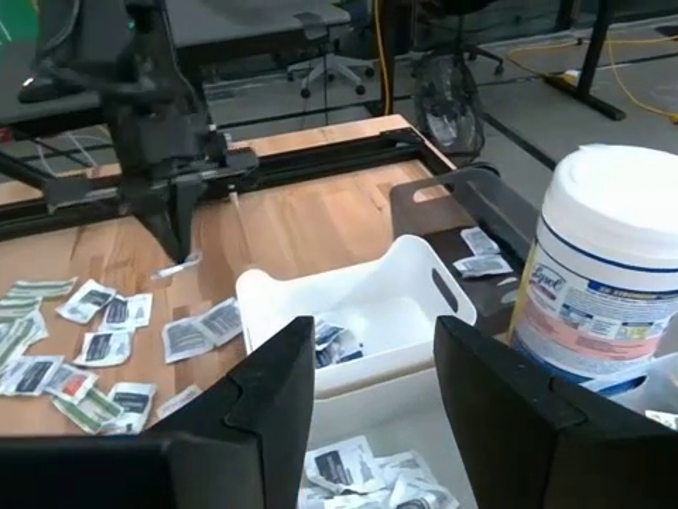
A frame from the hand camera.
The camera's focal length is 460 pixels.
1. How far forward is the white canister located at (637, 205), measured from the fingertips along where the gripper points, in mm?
Approx. 170 mm.
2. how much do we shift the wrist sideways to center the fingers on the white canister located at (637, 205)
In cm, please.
17 cm right to line up with the white canister located at (637, 205).
